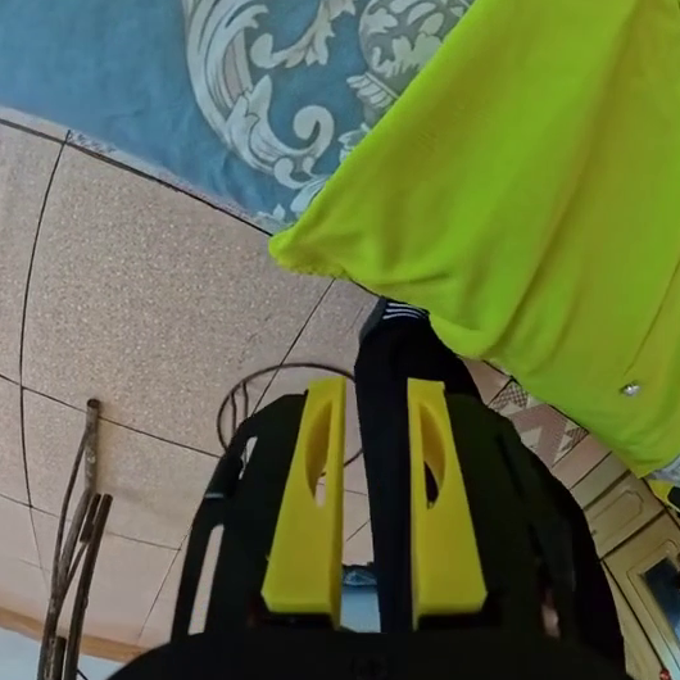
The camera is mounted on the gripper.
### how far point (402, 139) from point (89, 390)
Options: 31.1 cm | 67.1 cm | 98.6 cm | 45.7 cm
98.6 cm

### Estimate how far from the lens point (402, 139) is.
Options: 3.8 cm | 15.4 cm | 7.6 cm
15.4 cm

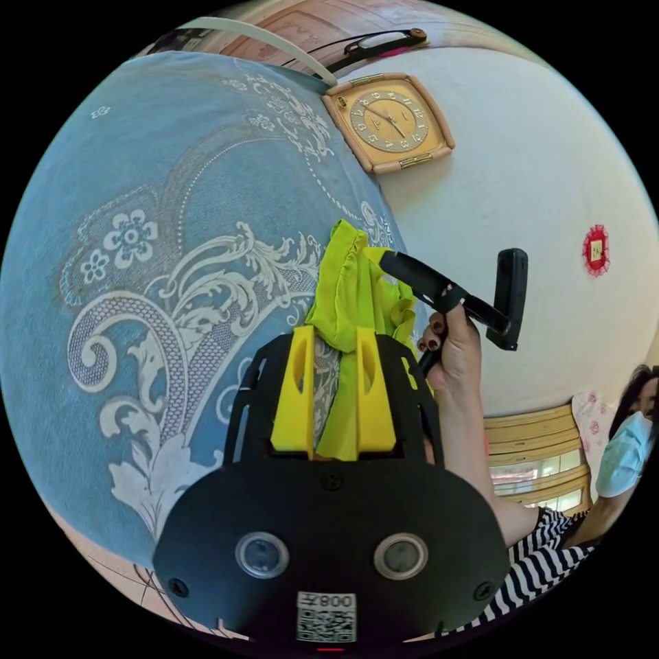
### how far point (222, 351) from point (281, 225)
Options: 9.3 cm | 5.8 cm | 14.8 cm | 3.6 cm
14.8 cm

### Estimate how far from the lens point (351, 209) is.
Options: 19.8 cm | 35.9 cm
35.9 cm

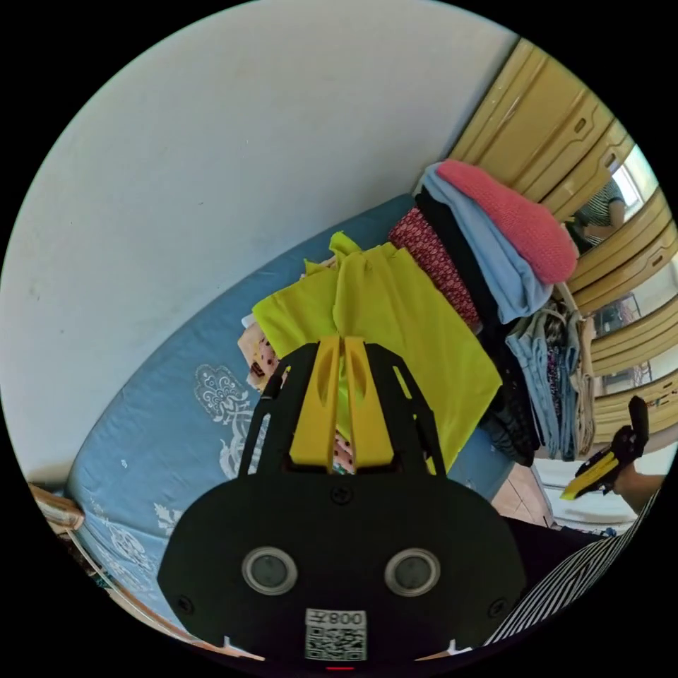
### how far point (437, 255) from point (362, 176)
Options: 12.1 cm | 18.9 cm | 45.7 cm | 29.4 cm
29.4 cm

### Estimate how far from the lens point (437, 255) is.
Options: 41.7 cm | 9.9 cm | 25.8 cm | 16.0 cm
41.7 cm

